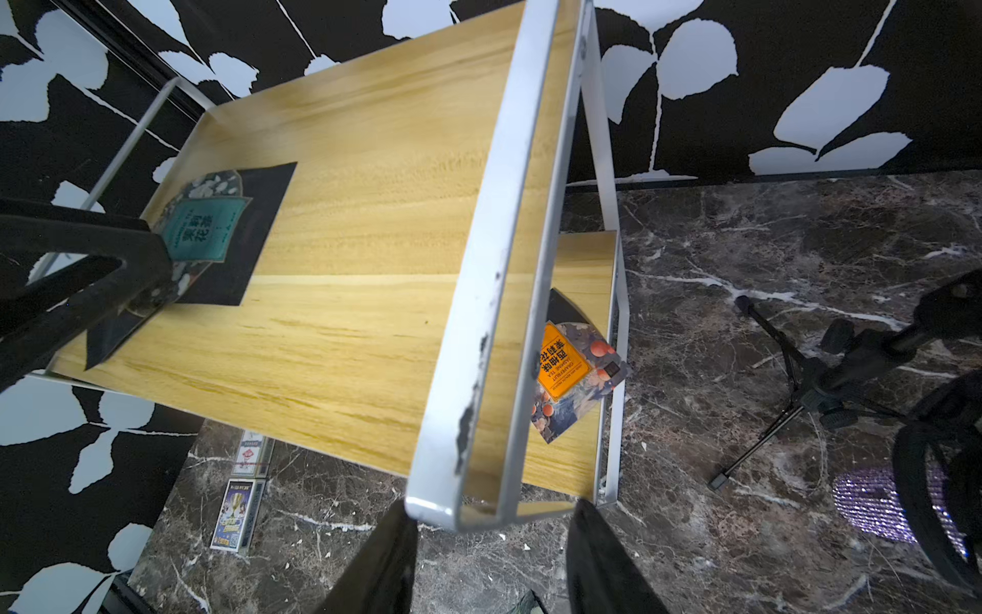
Along the gripper's forward direction, how far do the fingertips have left to the small black tripod? (Unit: cm) No need to be exact. Leave out the unit.
Answer: 12
what's the side-to-side gap from the fingers to the small black tripod
(Unit: cm) No need to be exact. Leave out the unit. Positive means right.
Answer: +24
